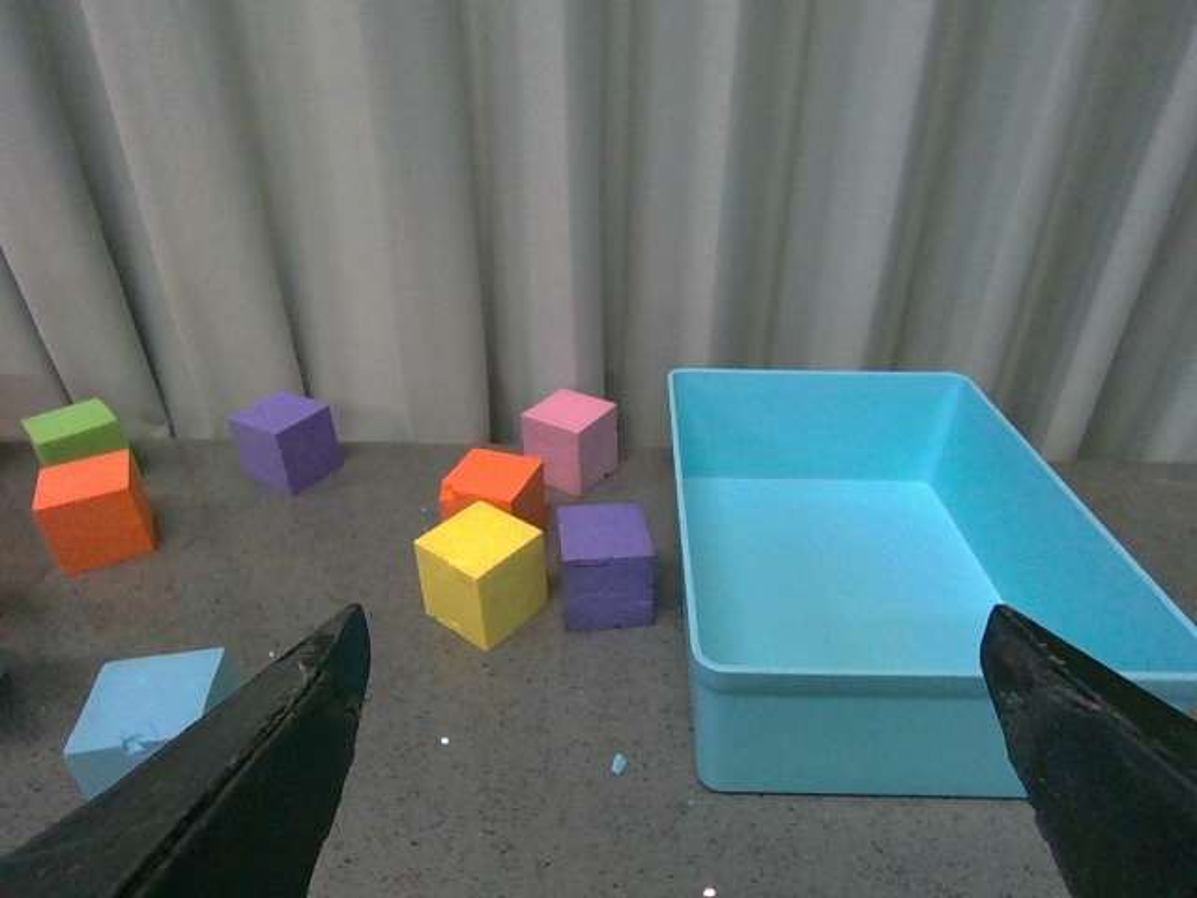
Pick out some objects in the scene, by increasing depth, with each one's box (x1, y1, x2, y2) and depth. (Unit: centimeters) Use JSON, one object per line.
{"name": "light blue cube", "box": [64, 647, 241, 799], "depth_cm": 36.1}
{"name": "yellow cube", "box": [415, 501, 548, 651], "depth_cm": 44.5}
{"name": "purple cube", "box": [557, 503, 655, 630], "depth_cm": 46.4}
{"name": "orange cube", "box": [32, 449, 155, 574], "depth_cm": 53.1}
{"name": "orange cube", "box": [440, 447, 548, 529], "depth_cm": 53.3}
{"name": "light blue plastic bin", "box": [670, 370, 1197, 797], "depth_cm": 57.0}
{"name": "pink cube", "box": [522, 389, 617, 496], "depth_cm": 60.6}
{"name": "green cube", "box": [22, 398, 129, 466], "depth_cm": 61.1}
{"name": "purple cube", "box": [228, 393, 342, 496], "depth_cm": 61.4}

